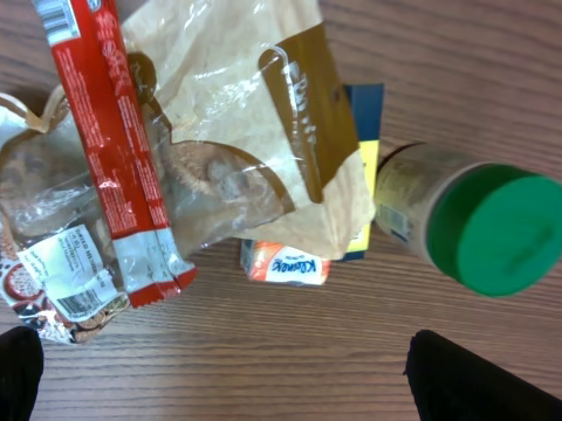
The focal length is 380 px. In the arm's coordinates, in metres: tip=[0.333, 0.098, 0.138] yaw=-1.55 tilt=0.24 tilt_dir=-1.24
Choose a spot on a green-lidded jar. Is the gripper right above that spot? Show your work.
Green-lidded jar: at (479, 214)
Spot straight below the gripper: (186, 222)
Error right in the picture ≈ 0.135 m
Error up in the picture ≈ 0.002 m
Picture right, in the arm's axes = (cos(yaw), sin(yaw)) = (cos(-1.55), sin(-1.55)) = (0.021, -1.000)
Picture up, in the arm's axes = (-sin(yaw), cos(yaw)) = (1.000, 0.021)
Move = error right × picture right + error up × picture up = 0.135 × (0.021, -1.000) + 0.002 × (1.000, 0.021) = (0.005, -0.135) m
New position = tip + move = (0.333, 0.098) + (0.005, -0.135) = (0.338, -0.037) m
Distance to move = √(0.005² + (-0.135)²) = 0.135 m
Lined up (within 0.02 m)? 0.135 ≥ 0.02, so no
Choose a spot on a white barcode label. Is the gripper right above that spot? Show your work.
White barcode label: at (62, 21)
Spot straight below the gripper: (186, 222)
Error right in the picture ≈ -0.044 m
Error up in the picture ≈ 0.083 m
Picture right, in the arm's axes = (cos(yaw), sin(yaw)) = (cos(-1.55), sin(-1.55)) = (0.021, -1.000)
Picture up, in the arm's axes = (-sin(yaw), cos(yaw)) = (1.000, 0.021)
Move = error right × picture right + error up × picture up = -0.044 × (0.021, -1.000) + 0.083 × (1.000, 0.021) = (0.082, 0.046) m
New position = tip + move = (0.333, 0.098) + (0.082, 0.046) = (0.415, 0.144) m
Distance to move = √(0.082² + 0.046²) = 0.094 m
Lined up (within 0.02 m)? 0.094 ≥ 0.02, so no
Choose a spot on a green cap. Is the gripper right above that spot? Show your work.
Green cap: at (502, 215)
Spot straight below the gripper: (186, 222)
Error right in the picture ≈ 0.148 m
Error up in the picture ≈ 0.001 m
Picture right, in the arm's axes = (cos(yaw), sin(yaw)) = (cos(-1.55), sin(-1.55)) = (0.021, -1.000)
Picture up, in the arm's axes = (-sin(yaw), cos(yaw)) = (1.000, 0.021)
Move = error right × picture right + error up × picture up = 0.148 × (0.021, -1.000) + 0.001 × (1.000, 0.021) = (0.004, -0.148) m
New position = tip + move = (0.333, 0.098) + (0.004, -0.148) = (0.337, -0.050) m
Distance to move = √(0.004² + (-0.148)²) = 0.148 m
Lined up (within 0.02 m)? 0.148 ≥ 0.02, so no
